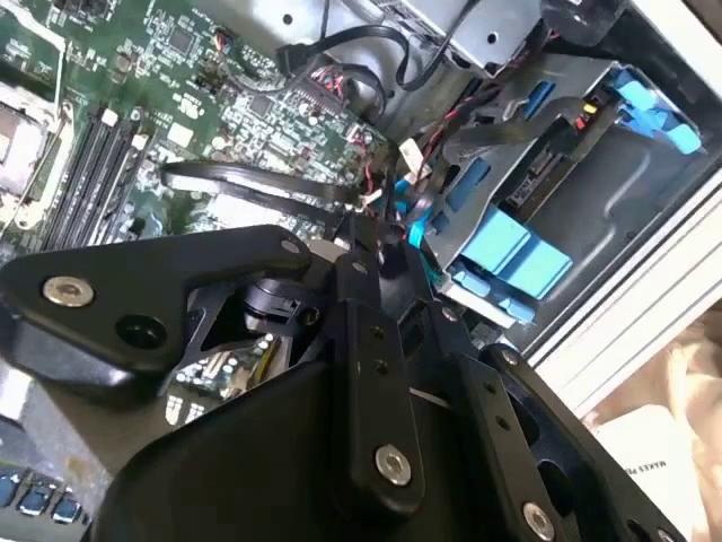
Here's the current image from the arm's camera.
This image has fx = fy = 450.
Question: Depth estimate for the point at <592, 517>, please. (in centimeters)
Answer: 8

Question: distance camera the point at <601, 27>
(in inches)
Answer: 7

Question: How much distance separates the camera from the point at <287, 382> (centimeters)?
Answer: 8

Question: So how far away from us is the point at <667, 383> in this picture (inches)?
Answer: 27

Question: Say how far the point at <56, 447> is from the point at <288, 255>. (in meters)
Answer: 0.06

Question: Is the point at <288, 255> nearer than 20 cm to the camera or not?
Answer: Yes

